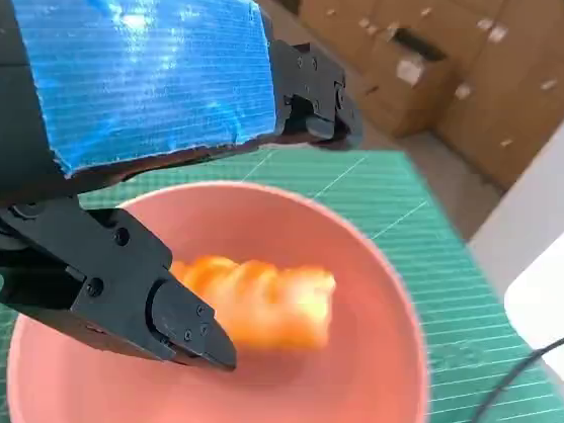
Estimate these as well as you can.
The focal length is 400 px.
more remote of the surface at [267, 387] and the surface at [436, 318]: The surface at [436, 318]
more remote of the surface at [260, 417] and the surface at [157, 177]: The surface at [157, 177]
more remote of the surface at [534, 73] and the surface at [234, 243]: The surface at [534, 73]
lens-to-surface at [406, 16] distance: 186.2 centimetres
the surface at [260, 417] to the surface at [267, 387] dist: 1.9 centimetres
